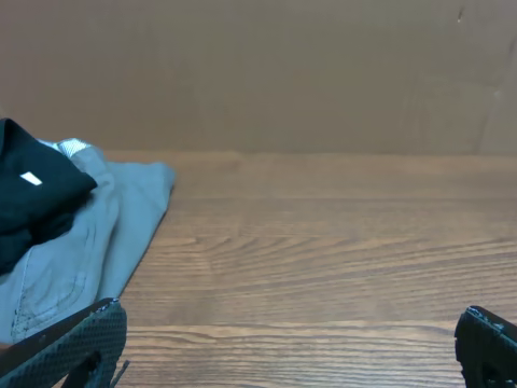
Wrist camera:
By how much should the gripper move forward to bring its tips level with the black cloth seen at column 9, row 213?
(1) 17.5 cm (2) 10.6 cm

1

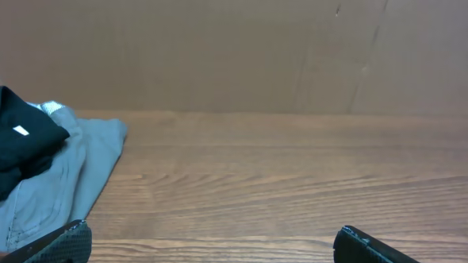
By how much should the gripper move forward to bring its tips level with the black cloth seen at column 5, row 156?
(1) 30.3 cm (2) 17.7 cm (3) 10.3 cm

2

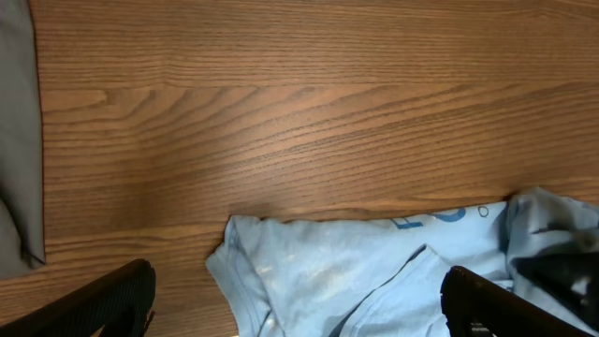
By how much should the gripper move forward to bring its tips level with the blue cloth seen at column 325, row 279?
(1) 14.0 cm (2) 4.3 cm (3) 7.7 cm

1

